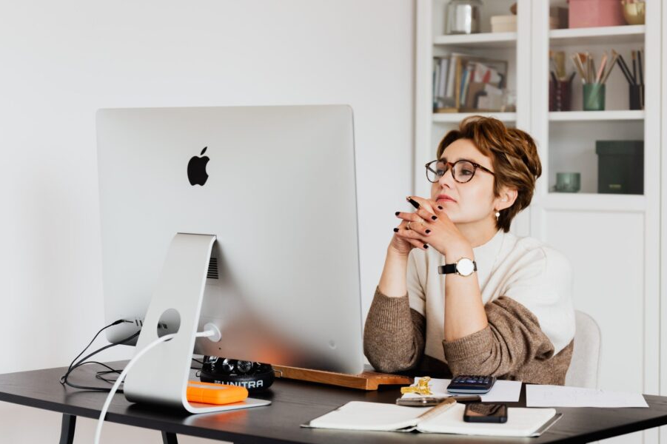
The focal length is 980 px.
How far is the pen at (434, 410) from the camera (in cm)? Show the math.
Edges: (419, 419), (454, 399)
True size parallel to the image plane ≈ 6.3 cm
Apparent size = √((454 − 419)² + (419 − 399)²) = 40 px
Distance from the camera = focal length × true size / apparent size = 980 × 6.3 / 40 = 154.3 cm
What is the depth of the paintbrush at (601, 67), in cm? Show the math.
Edges: (604, 53), (598, 82)
True size parallel to the image plane ≈ 10.1 cm
Apparent size = √((604 − 598)² + (82 − 53)²) = 30 px
Distance from the camera = focal length × true size / apparent size = 980 × 10.1 / 30 = 329.9 cm
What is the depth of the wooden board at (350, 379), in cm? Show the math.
Edges: (275, 375), (411, 383)
True size parallel to the image plane ≈ 25.0 cm
Apparent size = √((411 − 275)² + (383 − 375)²) = 136 px
Distance from the camera = focal length × true size / apparent size = 980 × 25.0 / 136 = 180.1 cm
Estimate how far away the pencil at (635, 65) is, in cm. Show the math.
Edges: (635, 50), (637, 84)
True size parallel to the image plane ≈ 11.6 cm
Apparent size = √((637 − 635)² + (84 − 50)²) = 34 px
Distance from the camera = focal length × true size / apparent size = 980 × 11.6 / 34 = 334.4 cm
